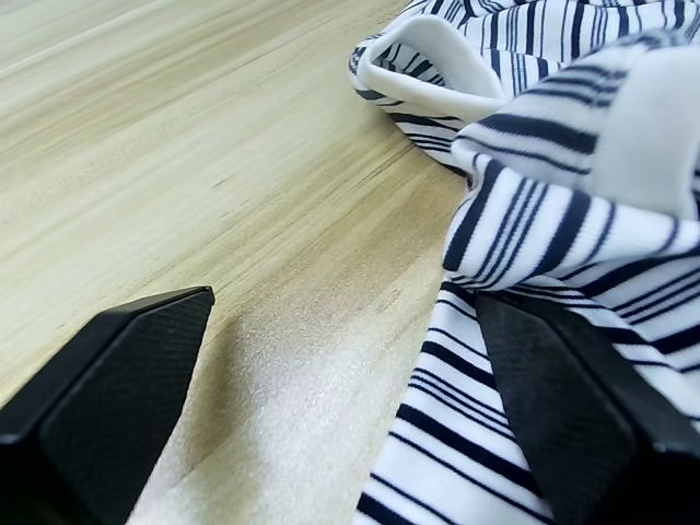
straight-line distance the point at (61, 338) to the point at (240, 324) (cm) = 5.4
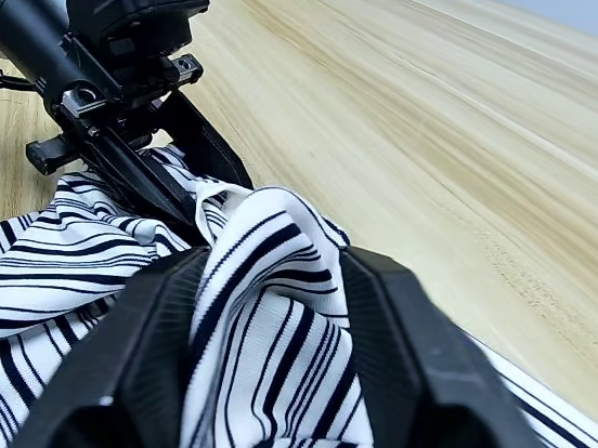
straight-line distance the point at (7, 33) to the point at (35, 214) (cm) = 8.9
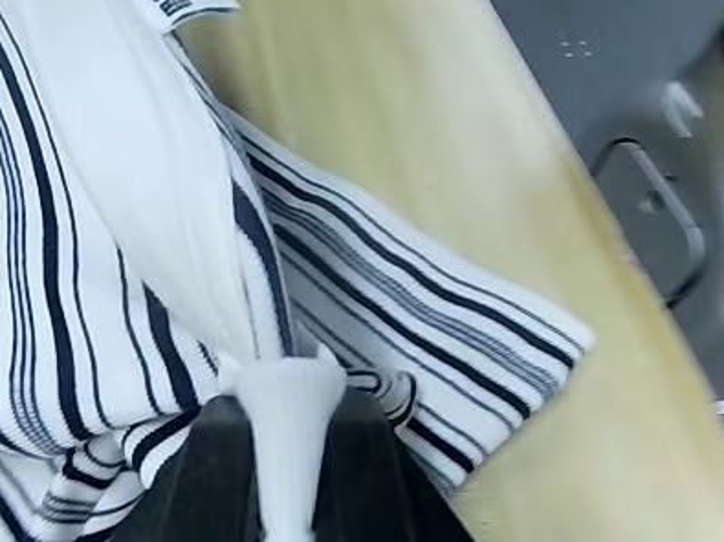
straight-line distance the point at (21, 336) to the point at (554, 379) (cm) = 12.7
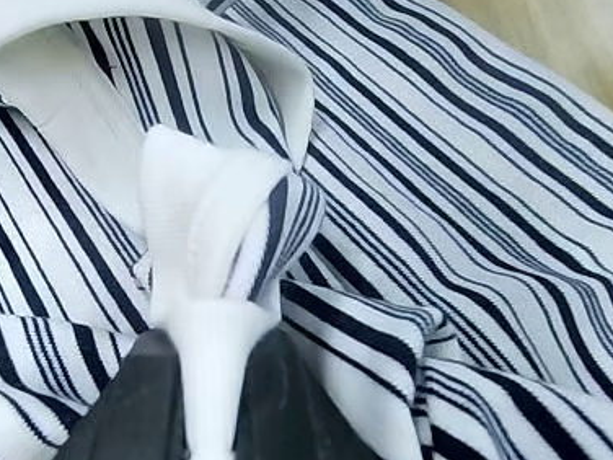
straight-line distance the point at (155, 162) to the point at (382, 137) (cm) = 9.7
